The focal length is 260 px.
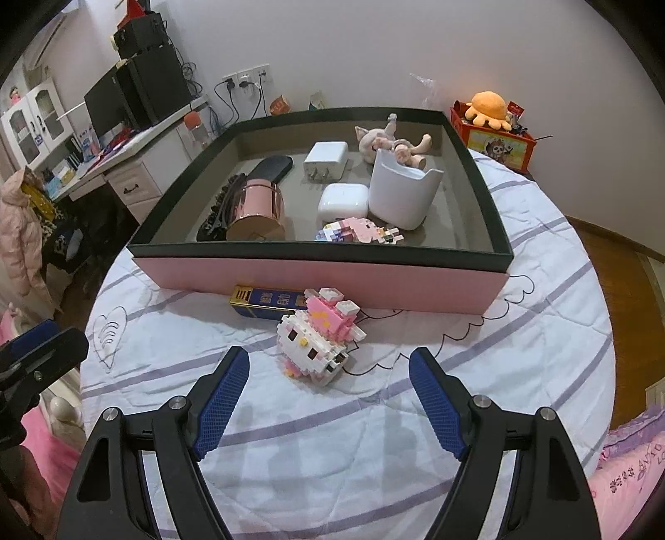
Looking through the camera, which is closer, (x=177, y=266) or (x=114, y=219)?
(x=177, y=266)

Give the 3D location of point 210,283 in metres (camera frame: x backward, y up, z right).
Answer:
(-0.184, 0.001, -0.091)

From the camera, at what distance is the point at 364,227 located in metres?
0.174

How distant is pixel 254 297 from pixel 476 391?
6.17 inches

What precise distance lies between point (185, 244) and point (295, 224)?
0.102 meters

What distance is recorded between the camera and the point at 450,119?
83.2 centimetres

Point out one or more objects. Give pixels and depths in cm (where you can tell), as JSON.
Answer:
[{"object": "knobbly brick cat", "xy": [318, 342], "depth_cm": 13.7}, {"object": "pink cardboard box", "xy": [320, 283]}]

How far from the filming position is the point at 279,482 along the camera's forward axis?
0.113 m

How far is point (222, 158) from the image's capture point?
0.284 metres

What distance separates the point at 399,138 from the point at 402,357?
10.27 inches

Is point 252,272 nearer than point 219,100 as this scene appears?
Yes

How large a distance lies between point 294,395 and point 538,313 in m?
0.183

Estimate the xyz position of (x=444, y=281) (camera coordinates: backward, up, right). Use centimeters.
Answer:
(-13.4, 0.2, 6.6)

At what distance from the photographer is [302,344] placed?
0.137 metres

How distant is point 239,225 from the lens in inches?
6.89

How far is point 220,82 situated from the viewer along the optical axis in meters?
0.866

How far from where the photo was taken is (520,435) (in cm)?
5.5

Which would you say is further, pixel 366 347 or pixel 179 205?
pixel 179 205
